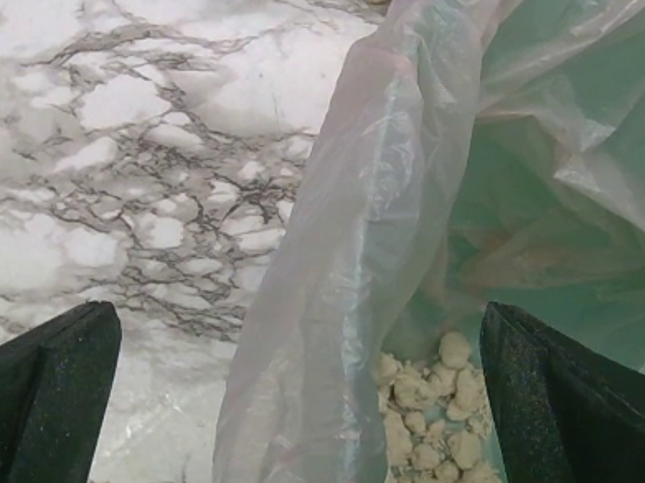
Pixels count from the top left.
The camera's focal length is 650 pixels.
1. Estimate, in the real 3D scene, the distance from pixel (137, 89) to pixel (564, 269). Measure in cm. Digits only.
29.3
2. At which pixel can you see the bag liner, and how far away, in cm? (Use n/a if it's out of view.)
(337, 246), 13.6 cm
